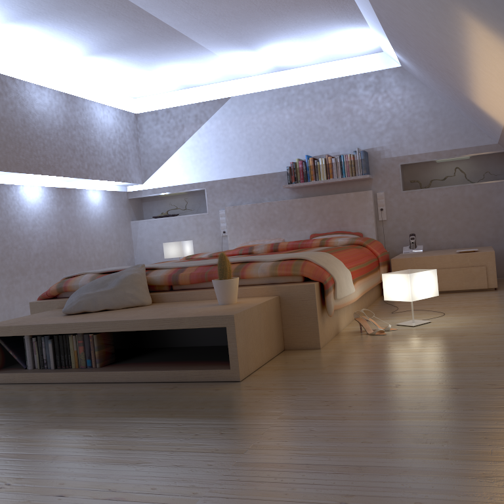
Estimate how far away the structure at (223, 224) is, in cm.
658.8
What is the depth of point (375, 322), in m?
3.524
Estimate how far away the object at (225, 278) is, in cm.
307.7
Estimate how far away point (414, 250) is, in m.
5.697
